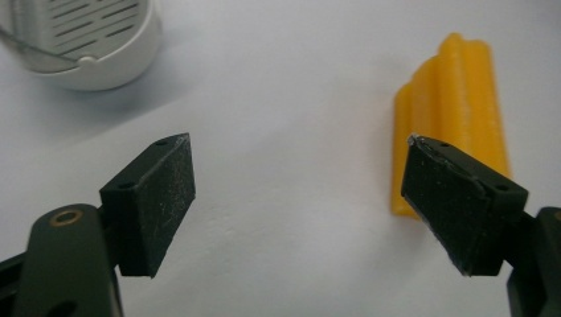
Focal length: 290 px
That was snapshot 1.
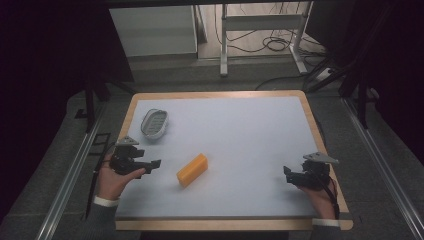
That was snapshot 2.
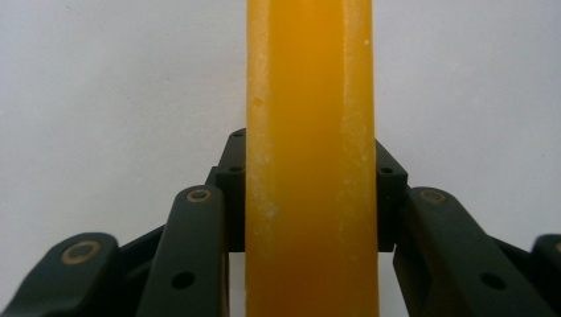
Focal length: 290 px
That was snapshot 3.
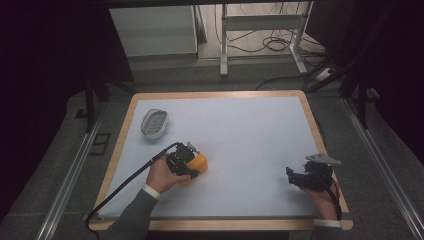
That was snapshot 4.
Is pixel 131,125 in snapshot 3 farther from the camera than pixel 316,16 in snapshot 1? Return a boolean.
false
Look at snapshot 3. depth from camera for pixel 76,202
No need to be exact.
13 centimetres
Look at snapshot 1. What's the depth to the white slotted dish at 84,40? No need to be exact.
18 centimetres
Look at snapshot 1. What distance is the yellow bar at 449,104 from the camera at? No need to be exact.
17 centimetres
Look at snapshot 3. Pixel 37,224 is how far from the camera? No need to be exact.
12 centimetres
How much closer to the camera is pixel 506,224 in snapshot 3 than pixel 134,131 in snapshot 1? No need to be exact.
6 centimetres
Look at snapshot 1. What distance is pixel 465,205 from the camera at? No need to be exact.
8 centimetres
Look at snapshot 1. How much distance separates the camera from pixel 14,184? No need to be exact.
17 centimetres
